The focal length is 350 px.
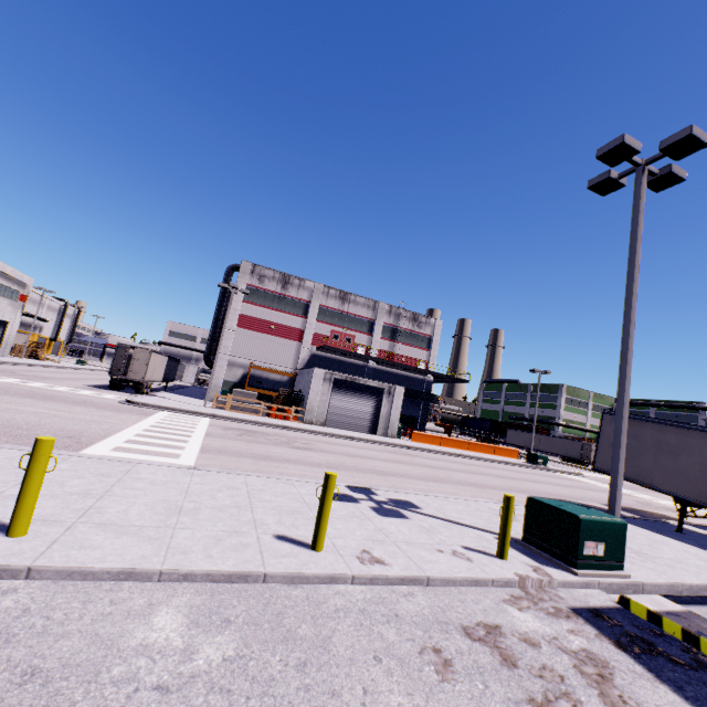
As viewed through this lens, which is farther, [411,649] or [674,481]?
[674,481]

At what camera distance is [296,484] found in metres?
9.43

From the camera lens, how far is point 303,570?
486 centimetres

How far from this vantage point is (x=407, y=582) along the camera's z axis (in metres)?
5.31

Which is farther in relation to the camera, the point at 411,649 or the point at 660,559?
the point at 660,559

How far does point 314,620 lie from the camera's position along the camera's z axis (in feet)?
13.3

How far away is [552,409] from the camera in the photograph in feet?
248

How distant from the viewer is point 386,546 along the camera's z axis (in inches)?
249

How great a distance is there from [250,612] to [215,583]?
70cm

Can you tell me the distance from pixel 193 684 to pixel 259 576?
5.58ft

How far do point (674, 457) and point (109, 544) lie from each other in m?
18.0

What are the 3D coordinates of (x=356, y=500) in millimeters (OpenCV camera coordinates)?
(70, 3725, 8930)

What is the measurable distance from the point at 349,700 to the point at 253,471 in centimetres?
867

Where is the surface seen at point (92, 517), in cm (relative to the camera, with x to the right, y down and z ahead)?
(-387, 243, 523)

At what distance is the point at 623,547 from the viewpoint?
23.6ft

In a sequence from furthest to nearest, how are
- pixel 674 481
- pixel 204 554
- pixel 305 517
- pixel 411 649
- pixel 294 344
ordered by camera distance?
pixel 294 344, pixel 674 481, pixel 305 517, pixel 204 554, pixel 411 649

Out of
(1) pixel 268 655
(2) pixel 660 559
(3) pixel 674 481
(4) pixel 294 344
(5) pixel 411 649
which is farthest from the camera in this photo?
(4) pixel 294 344

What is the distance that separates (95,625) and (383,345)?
3944cm

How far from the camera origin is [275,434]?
2122cm

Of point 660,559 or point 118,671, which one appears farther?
point 660,559

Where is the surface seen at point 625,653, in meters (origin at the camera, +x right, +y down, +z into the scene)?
(3.56, 3.92, 4.62)

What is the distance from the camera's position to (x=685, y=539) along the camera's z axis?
39.5 feet

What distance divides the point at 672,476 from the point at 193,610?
1709cm
